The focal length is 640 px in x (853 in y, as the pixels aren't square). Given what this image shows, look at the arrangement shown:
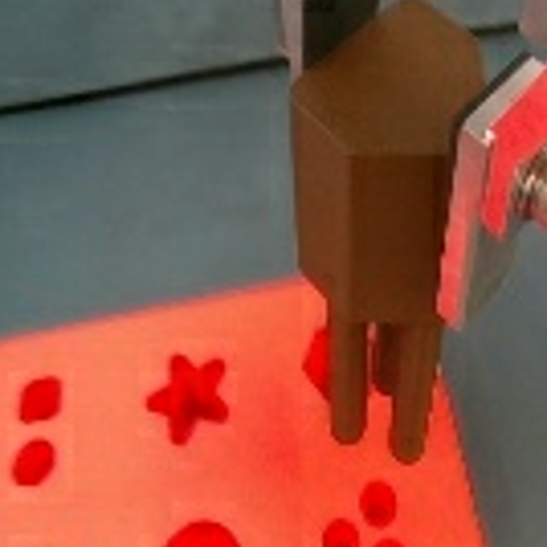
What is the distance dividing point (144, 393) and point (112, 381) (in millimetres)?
17

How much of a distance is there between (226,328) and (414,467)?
104 millimetres

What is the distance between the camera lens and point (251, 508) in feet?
0.860

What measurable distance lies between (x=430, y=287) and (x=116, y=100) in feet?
1.312

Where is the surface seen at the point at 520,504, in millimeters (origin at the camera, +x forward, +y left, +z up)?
(298, -122, -85)

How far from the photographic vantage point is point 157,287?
1.309ft

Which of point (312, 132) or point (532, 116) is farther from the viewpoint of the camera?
point (312, 132)

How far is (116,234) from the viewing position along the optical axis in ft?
1.400

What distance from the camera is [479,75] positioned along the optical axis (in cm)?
13.1

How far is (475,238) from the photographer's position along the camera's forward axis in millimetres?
114

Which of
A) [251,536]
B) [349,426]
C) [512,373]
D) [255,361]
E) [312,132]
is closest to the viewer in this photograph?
[312,132]

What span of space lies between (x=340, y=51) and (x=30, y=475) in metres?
0.225

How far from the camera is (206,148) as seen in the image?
460mm

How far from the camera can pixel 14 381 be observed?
31.1 centimetres

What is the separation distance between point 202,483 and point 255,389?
4.0cm

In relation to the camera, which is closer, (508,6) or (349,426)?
(349,426)

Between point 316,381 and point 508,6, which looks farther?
point 508,6

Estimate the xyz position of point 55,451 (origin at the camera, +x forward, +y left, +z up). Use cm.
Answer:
(28.9, 9.5, -5.9)

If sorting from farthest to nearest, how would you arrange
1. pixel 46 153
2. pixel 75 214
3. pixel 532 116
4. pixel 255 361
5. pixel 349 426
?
pixel 46 153 > pixel 75 214 > pixel 255 361 > pixel 349 426 > pixel 532 116

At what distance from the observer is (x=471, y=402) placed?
1.087ft

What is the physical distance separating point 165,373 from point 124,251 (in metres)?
0.131

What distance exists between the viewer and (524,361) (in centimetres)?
33.9

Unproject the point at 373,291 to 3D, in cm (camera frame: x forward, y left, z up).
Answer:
(14.5, -2.3, -0.3)
